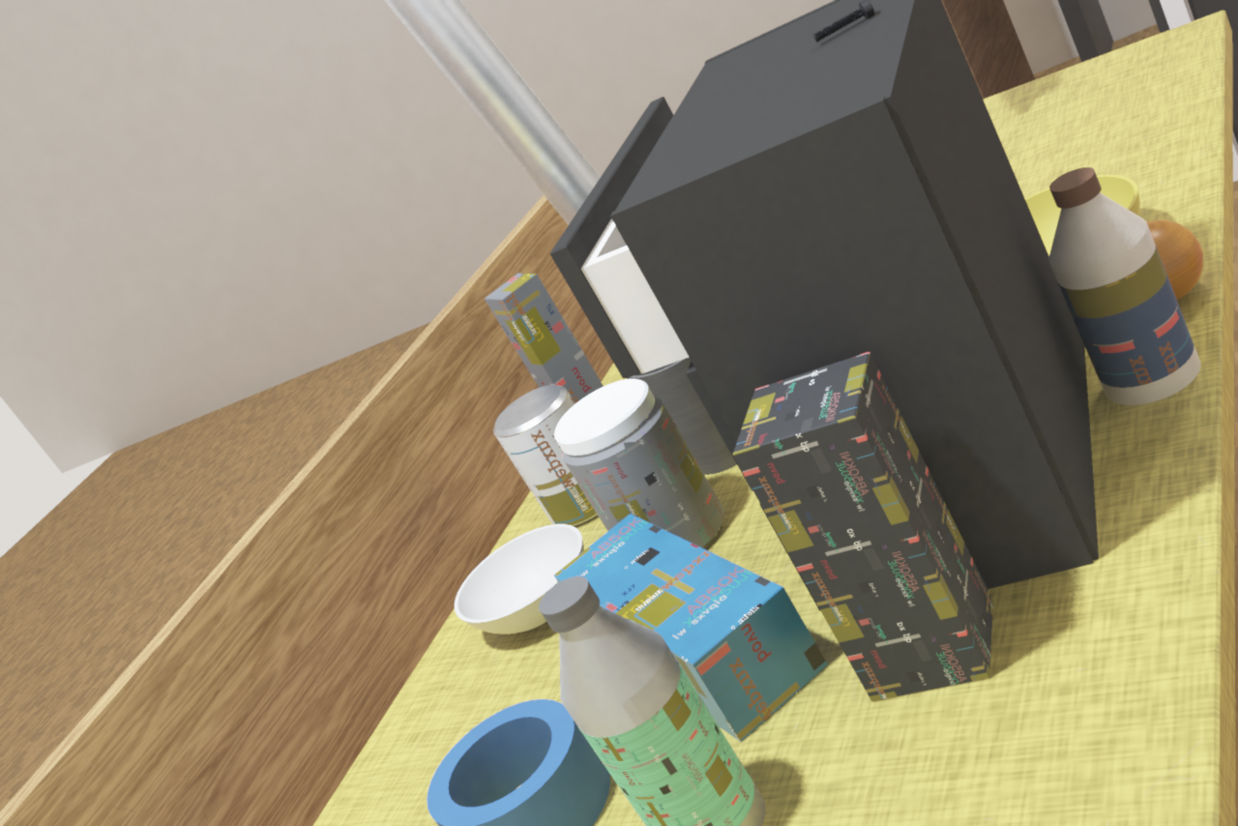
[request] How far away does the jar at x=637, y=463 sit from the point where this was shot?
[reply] It's roughly 1011 millimetres from the lens.
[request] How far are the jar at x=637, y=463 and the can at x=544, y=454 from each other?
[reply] roughly 169 millimetres
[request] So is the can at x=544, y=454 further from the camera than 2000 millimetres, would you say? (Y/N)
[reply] N.
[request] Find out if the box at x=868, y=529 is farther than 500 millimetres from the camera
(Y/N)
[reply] Y.
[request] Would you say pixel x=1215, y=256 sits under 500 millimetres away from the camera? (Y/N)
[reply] N.
